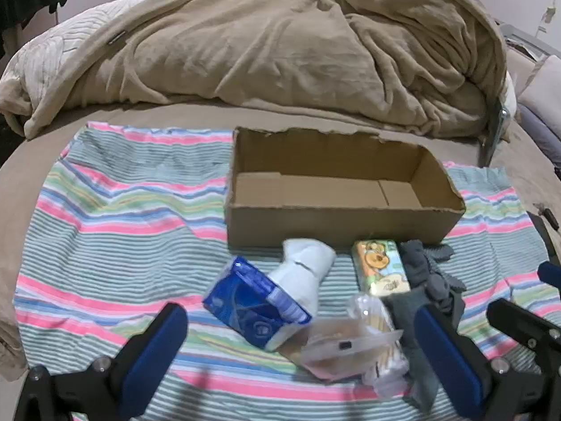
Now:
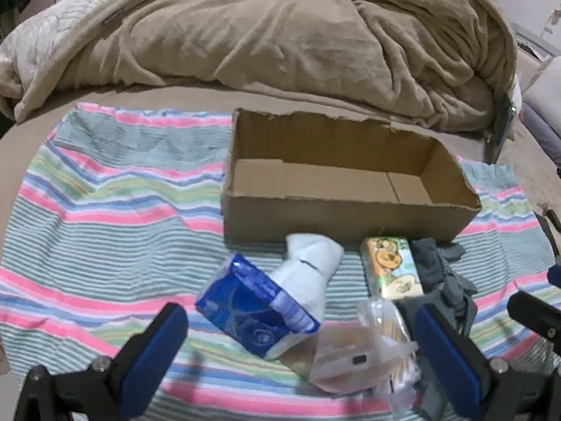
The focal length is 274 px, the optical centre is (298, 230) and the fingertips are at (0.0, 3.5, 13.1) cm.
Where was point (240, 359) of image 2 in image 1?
[243, 350]
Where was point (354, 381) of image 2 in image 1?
[342, 366]
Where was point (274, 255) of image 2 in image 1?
[273, 258]
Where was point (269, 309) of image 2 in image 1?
[266, 303]
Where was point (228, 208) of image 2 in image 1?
[230, 217]
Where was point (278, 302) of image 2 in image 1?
[274, 296]
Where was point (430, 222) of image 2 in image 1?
[418, 226]
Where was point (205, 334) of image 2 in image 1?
[211, 329]
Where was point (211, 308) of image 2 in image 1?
[216, 304]
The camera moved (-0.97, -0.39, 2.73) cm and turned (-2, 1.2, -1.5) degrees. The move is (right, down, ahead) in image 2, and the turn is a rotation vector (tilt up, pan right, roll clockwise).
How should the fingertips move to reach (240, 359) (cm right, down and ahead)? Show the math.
In image 1: (243, 350)
Lens distortion: too large to triangulate
Depth ≈ 17.4 cm
Right of the camera ≈ -4.1 cm
Down from the camera ≈ 9.1 cm
Offset = (right, down, depth) - fingertips = (-4.1, 9.1, 17.4) - (0.0, 3.5, 13.1) = (-4.1, 5.6, 4.3) cm
Would the fingertips close on that exact spot? no
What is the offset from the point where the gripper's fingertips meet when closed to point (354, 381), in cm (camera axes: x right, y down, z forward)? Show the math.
In image 1: (342, 366)
Lens distortion: too large to triangulate
Depth ≈ 14.6 cm
Right of the camera ≈ 3.4 cm
Down from the camera ≈ 9.2 cm
Offset = (right, down, depth) - fingertips = (3.4, 9.2, 14.6) - (0.0, 3.5, 13.1) = (3.4, 5.7, 1.5) cm
Would the fingertips close on that exact spot? no
